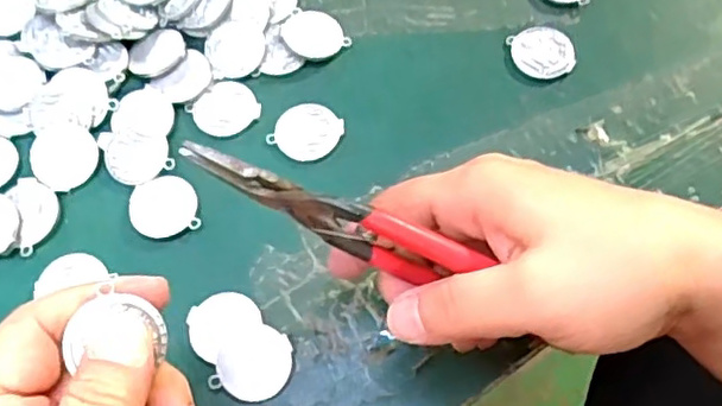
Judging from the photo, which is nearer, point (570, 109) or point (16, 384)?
point (16, 384)

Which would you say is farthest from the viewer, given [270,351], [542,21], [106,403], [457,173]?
[542,21]

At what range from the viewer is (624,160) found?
32.5cm

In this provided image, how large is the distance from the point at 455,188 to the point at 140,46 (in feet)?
0.630

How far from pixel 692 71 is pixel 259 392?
0.250 m

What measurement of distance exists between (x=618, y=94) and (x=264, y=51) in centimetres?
17.1

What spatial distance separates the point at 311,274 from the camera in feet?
1.003

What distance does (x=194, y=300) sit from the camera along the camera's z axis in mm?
300

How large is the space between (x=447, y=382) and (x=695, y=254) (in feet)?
0.376

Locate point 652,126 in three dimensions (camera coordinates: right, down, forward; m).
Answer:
(0.136, -0.036, 0.332)

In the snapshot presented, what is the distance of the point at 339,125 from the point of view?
1.085 ft

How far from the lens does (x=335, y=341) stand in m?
0.294

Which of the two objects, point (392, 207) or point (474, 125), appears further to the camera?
point (474, 125)

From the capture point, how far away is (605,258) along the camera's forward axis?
207mm

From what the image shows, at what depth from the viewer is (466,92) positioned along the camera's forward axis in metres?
0.342

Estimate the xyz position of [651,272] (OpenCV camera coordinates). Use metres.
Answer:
(0.085, 0.020, 0.208)

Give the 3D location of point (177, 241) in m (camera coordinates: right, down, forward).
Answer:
(-0.081, 0.017, 0.312)

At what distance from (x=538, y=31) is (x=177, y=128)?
0.180 m

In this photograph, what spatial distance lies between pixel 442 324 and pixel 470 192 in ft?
0.145

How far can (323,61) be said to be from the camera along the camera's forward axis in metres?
0.347

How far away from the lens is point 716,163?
324 mm

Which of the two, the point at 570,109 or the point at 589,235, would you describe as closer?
the point at 589,235

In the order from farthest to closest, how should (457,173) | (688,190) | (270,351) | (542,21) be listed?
(542,21) > (688,190) > (270,351) > (457,173)
